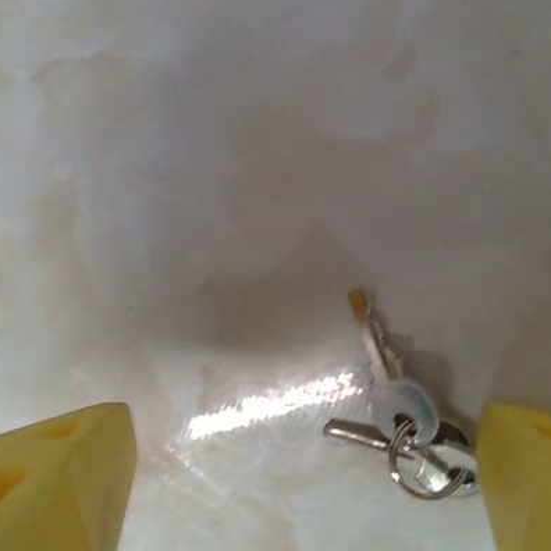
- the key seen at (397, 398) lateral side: Right.
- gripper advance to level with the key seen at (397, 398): 0.8 cm.
